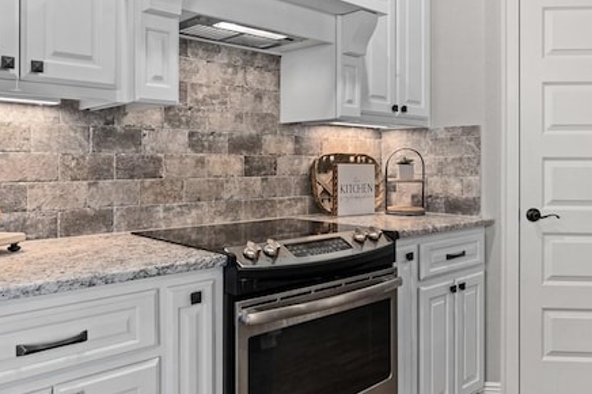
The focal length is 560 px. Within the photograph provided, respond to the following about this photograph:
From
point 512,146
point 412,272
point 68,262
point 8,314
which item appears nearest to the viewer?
point 8,314

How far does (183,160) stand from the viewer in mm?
2490

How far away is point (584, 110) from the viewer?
2974mm

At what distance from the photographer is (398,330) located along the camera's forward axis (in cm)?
250

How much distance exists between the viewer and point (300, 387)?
78.6 inches

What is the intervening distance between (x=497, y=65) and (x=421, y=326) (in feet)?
4.81

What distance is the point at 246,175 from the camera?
2.75 metres

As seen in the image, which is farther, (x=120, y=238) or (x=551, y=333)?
(x=551, y=333)

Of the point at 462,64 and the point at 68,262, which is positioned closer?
the point at 68,262

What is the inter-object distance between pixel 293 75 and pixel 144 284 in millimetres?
1547

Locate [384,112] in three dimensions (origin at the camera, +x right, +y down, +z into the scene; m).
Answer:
(0.47, -0.45, 2.96)

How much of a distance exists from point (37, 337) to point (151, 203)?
3.36 feet

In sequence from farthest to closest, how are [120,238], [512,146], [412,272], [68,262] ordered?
1. [512,146]
2. [412,272]
3. [120,238]
4. [68,262]

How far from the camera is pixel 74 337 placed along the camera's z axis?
58.5 inches

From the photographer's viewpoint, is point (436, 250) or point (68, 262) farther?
point (436, 250)

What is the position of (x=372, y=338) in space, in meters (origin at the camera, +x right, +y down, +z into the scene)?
(0.31, 0.57, 2.29)

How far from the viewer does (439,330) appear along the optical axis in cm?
273

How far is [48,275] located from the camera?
146 centimetres

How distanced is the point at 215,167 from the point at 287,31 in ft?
2.33

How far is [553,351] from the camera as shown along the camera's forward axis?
3068 millimetres

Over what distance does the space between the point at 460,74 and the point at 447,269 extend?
112cm

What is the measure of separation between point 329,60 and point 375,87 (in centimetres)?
37

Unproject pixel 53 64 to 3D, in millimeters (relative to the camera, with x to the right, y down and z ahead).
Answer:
(-792, -433, 1768)
